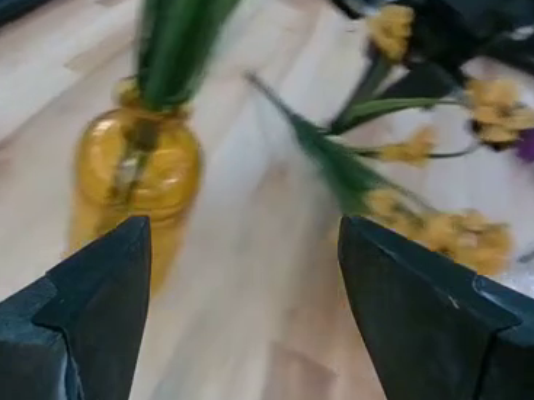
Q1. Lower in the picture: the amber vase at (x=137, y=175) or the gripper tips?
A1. The gripper tips.

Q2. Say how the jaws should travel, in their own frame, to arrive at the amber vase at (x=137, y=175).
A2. 3.9 cm to the left, 2.3 cm down and 9.6 cm forward.

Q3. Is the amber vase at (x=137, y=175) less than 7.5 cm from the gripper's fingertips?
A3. No.

